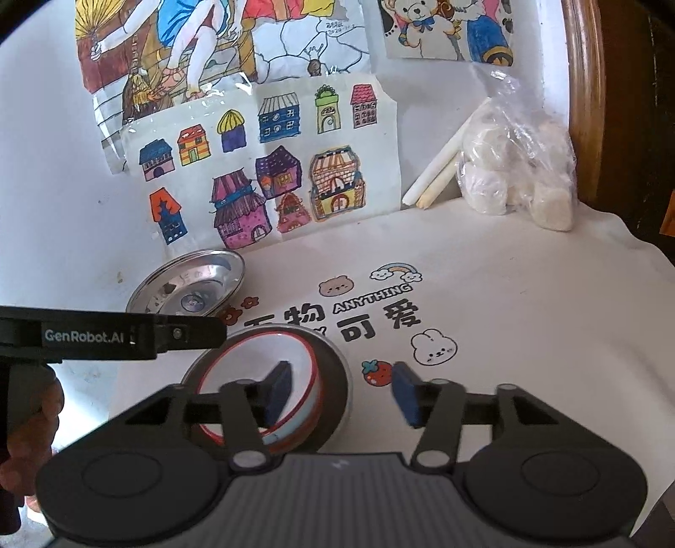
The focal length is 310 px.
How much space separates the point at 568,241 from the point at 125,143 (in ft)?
2.025

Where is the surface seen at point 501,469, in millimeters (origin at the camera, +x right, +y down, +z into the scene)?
(31, 34, 47)

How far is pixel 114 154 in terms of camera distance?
0.297 metres

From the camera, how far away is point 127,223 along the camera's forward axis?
1.170 feet

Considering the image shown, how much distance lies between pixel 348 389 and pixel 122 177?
389mm

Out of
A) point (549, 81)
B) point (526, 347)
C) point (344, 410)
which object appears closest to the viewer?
point (344, 410)

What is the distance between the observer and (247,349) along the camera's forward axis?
218mm

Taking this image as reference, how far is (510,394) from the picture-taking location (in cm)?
7.8

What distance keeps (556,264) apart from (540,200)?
0.102m

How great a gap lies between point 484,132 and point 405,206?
0.175 m

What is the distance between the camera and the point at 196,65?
27.5cm

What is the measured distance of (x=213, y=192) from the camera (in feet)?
1.251

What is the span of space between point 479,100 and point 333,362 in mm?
474

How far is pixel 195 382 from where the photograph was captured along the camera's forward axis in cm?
19.7

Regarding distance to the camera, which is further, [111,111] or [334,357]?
[111,111]

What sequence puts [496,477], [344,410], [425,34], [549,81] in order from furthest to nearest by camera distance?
[549,81] → [425,34] → [344,410] → [496,477]

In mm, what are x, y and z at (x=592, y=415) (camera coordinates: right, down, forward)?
(200, 98, 174)

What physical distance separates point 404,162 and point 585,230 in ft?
1.016

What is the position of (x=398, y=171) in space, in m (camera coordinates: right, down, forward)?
(0.086, -0.183, 0.445)

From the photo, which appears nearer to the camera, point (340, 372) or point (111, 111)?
point (340, 372)

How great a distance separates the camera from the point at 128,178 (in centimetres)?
32.4

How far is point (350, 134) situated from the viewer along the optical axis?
0.395 m

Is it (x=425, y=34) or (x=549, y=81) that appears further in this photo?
(x=549, y=81)
